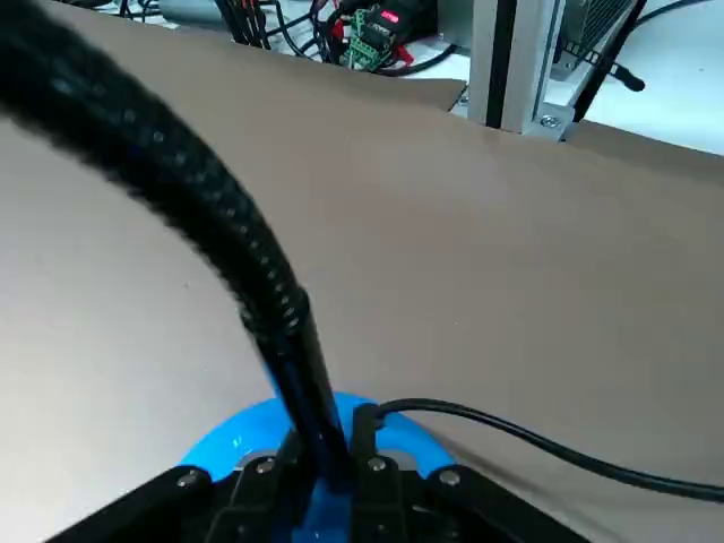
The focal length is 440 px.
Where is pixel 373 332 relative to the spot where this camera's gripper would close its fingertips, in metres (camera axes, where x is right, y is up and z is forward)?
(0.014, 0.025, 0.067)

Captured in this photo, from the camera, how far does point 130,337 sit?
24.2 centimetres

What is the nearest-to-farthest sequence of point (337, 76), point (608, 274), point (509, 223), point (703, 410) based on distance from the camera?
1. point (703, 410)
2. point (608, 274)
3. point (509, 223)
4. point (337, 76)

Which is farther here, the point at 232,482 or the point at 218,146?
the point at 218,146

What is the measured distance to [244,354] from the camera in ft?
0.741

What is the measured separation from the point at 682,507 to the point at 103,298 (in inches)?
11.85

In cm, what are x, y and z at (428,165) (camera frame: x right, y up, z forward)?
(4.2, 7.0, 28.5)

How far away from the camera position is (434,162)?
0.939 ft

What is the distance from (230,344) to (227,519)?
155 millimetres

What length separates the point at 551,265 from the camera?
23.0cm

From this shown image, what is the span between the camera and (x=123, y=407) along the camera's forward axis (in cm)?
21.8

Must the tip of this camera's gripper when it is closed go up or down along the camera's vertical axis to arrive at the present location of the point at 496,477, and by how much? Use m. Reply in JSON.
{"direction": "down", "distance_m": 0.029}

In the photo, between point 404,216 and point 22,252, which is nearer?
point 404,216

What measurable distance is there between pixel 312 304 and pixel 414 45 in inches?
11.11

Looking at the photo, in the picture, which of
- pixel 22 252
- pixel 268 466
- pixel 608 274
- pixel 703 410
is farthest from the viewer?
pixel 22 252

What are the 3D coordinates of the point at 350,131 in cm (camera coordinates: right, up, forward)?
(-1.0, 10.3, 31.7)

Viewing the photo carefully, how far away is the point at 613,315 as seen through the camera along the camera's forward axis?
21.0 cm

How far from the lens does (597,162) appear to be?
0.873 ft

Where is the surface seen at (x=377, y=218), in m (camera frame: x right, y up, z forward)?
(0.008, 0.033, 0.266)

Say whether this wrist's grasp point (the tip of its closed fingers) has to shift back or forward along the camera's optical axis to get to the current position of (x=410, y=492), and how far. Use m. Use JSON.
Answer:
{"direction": "back", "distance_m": 0.055}

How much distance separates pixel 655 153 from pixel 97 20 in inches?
23.11

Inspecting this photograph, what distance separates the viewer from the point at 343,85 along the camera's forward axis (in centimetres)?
35.2

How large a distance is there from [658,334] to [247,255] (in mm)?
211

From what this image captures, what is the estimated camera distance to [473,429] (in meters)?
0.189

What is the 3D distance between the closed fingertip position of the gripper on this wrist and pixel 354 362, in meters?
0.060

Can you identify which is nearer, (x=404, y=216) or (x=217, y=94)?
(x=404, y=216)

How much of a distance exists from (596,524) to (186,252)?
9.88 inches
